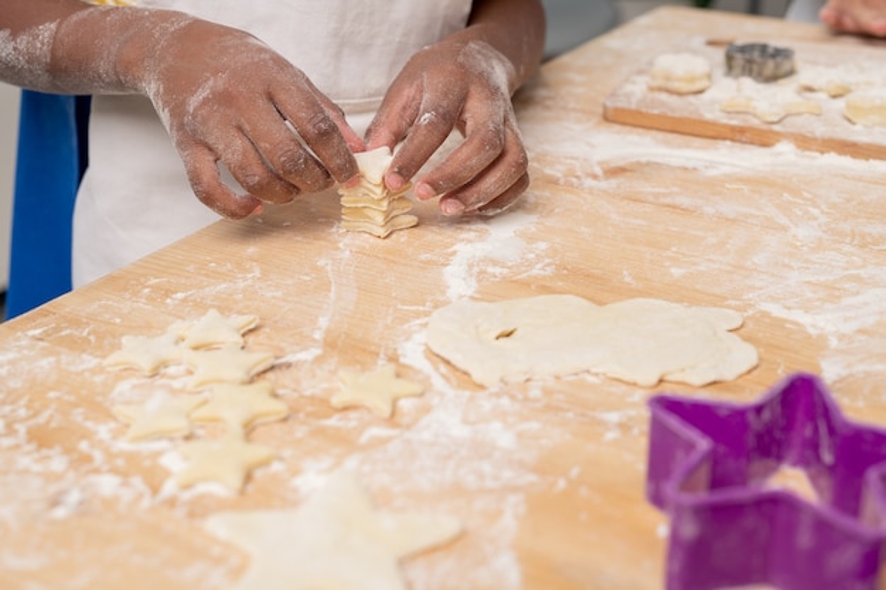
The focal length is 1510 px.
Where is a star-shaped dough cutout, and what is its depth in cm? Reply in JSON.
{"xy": [221, 460], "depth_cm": 73.7}
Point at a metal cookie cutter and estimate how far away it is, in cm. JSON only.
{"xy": [759, 61], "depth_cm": 124.6}
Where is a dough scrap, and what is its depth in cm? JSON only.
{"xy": [589, 340], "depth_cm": 83.5}
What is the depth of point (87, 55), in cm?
100.6
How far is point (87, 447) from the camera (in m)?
0.75
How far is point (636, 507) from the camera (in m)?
0.72
